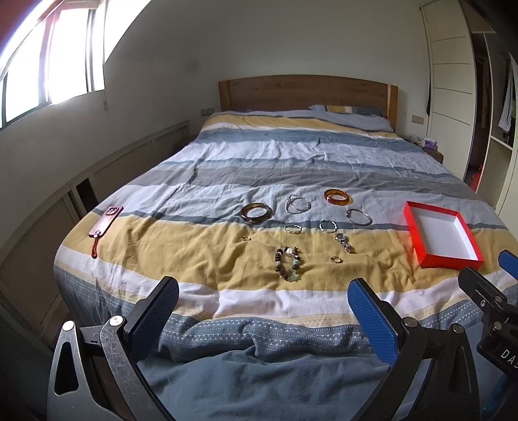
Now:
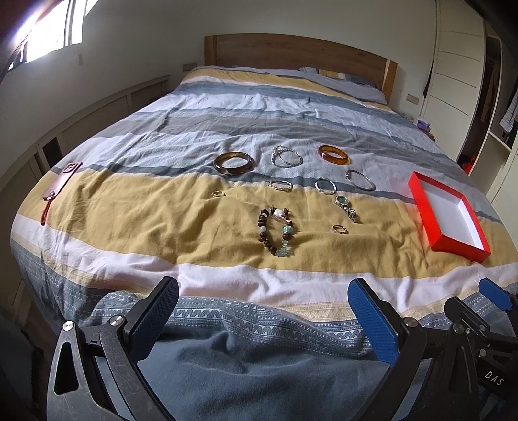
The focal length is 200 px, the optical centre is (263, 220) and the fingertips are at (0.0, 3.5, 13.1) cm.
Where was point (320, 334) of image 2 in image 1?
[316, 337]
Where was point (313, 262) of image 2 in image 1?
[314, 284]
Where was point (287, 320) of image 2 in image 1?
[294, 328]
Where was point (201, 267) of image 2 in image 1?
[235, 290]
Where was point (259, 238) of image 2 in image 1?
[275, 269]
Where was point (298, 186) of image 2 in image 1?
[305, 228]
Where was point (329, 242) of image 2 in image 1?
[326, 269]
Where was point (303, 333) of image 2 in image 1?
[304, 337]
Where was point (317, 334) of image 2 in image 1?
[314, 337]
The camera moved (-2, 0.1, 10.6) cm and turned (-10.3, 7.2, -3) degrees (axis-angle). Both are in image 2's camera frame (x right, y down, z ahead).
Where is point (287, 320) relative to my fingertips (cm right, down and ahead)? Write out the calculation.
Same point in image 1: (294, 328)
Lens distortion: too large to triangulate
Depth ≈ 15.7 cm
Right of the camera ≈ 2.1 cm
Down from the camera ≈ 8.6 cm
From the fingertips = (right, down, depth) − fingertips = (2.1, 8.6, 15.7) − (0.0, 3.5, 13.1) = (2.1, 5.1, 2.6) cm
Between the fingers? no
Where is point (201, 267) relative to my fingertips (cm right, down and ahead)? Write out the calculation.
Same point in image 1: (235, 290)
Lens distortion: too large to triangulate
Depth ≈ 22.4 cm
Right of the camera ≈ -7.3 cm
Down from the camera ≈ 5.5 cm
From the fingertips = (right, down, depth) − fingertips = (-7.3, 5.5, 22.4) − (0.0, 3.5, 13.1) = (-7.3, 2.0, 9.3) cm
Between the fingers? no
